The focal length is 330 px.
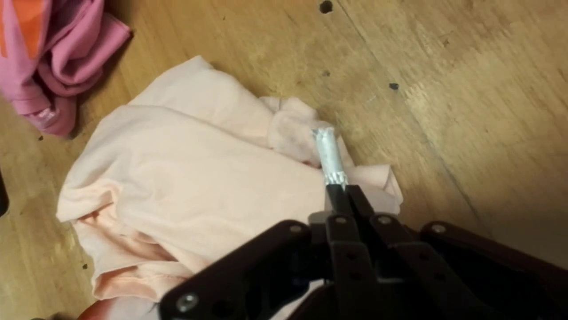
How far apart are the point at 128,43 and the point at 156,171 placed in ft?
0.508

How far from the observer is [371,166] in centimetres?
20.0

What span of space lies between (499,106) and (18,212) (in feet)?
1.427

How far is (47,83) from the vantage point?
0.280 meters

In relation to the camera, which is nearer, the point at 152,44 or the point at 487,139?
the point at 487,139

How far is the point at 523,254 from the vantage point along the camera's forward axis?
4.17 inches

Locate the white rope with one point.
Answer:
(329, 156)

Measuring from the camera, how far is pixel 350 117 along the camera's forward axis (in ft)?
0.739

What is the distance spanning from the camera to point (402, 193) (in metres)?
0.211

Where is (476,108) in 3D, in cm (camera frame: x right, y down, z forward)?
(11.7, -3.2, 19.9)

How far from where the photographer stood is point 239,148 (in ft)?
0.646

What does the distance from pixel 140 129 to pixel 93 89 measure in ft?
0.419

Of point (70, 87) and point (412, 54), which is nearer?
point (412, 54)

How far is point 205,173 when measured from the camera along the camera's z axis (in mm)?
202

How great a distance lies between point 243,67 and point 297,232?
0.572 ft

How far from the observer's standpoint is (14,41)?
251 mm

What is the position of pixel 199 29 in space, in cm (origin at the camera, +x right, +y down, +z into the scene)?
(-7.2, -11.1, 27.3)
